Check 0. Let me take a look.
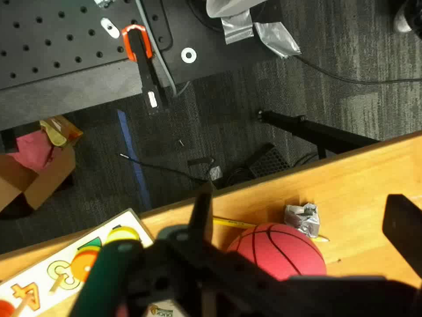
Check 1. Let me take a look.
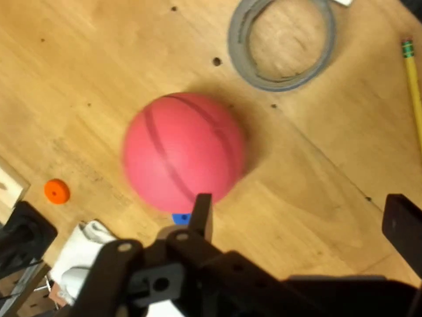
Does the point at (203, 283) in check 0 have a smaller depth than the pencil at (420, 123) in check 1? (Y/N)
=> Y
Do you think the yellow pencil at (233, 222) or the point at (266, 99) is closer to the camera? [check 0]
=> yellow pencil at (233, 222)
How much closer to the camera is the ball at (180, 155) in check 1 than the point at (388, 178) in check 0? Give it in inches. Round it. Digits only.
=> 5
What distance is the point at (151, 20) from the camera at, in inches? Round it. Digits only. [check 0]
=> 16
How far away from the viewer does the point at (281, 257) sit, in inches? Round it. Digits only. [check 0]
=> 13
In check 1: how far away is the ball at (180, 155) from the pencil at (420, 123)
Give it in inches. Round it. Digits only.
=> 9
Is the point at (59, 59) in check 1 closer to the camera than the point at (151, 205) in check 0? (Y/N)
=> Y
